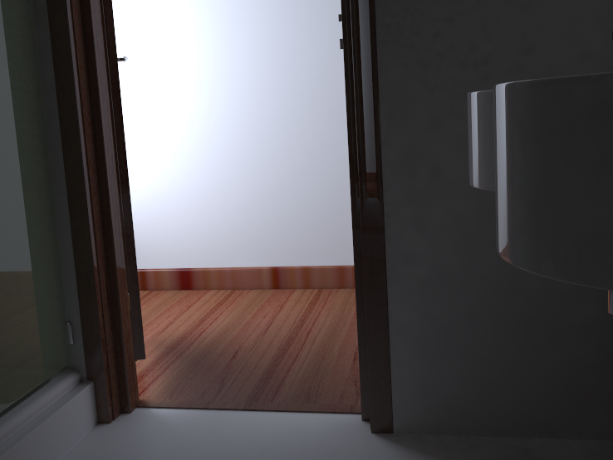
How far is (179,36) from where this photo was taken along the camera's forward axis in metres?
3.49

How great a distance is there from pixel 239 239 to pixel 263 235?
124 millimetres

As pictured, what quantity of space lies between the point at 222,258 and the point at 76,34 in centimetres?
182

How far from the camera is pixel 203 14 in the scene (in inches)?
136

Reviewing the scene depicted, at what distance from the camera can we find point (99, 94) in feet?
6.63

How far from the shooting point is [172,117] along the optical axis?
3.56 m

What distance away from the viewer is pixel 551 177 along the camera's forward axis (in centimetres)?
62

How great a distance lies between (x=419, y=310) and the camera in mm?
1895

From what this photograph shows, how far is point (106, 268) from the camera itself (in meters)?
2.10

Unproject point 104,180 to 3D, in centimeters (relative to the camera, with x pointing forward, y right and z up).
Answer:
(206, -57, 14)

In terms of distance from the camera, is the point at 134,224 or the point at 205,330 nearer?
the point at 205,330

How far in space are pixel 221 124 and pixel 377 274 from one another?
1.84 meters

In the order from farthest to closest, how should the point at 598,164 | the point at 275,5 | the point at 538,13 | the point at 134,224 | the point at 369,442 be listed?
the point at 134,224
the point at 275,5
the point at 369,442
the point at 538,13
the point at 598,164

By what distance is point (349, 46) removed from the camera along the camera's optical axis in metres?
1.89

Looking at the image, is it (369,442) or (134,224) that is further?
(134,224)

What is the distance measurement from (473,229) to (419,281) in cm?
18

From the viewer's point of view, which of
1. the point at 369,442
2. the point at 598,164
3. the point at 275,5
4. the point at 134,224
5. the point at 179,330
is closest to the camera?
the point at 598,164

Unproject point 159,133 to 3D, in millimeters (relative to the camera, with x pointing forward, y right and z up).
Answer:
(3583, -721, 476)

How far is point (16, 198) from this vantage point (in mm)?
1826

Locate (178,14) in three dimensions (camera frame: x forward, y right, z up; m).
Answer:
(3.47, -0.61, 1.03)

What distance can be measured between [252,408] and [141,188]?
1787 millimetres

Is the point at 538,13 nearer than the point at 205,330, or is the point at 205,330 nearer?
the point at 538,13

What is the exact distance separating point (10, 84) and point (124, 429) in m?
0.99
